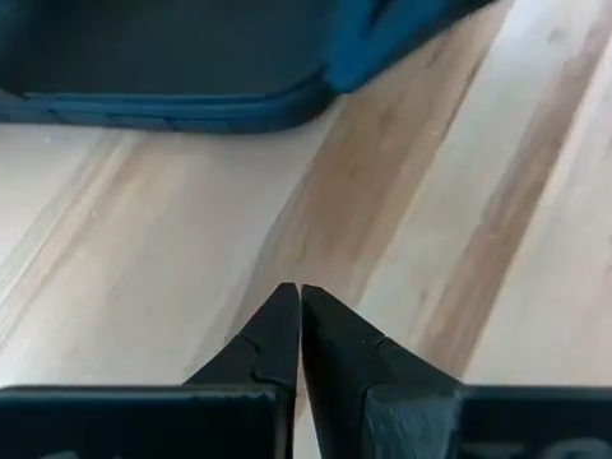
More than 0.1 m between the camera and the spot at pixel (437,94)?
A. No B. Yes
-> B.
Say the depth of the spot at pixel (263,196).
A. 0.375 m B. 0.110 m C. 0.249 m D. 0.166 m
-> D.
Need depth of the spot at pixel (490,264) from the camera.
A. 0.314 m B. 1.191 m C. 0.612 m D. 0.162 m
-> D.
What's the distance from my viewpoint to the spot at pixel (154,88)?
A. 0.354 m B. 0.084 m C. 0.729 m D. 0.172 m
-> D.
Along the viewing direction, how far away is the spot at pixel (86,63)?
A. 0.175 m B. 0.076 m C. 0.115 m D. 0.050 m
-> A.
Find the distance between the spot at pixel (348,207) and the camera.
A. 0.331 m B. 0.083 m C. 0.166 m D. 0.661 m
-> C.
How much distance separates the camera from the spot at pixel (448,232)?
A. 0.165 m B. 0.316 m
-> A.
